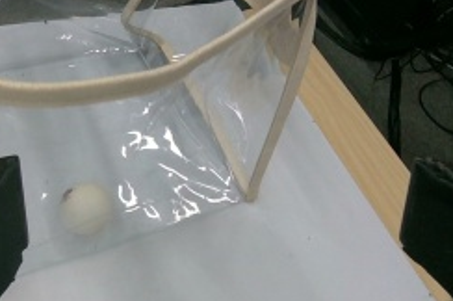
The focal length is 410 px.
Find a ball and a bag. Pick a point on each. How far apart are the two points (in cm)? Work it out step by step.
Ball: at (88, 207), depth ≈ 30.5 cm
Bag: at (103, 86), depth ≈ 13.9 cm
Offset across the image ≈ 7.9 cm
Depth offset = 30.5 − 13.9 = 16.6 cm
Distance = √(offset across the image² + depth offset²) = √(7.9² + 16.6²) = 18.4 cm
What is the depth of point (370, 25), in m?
1.499
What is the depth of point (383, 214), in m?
0.411
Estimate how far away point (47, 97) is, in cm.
13.3
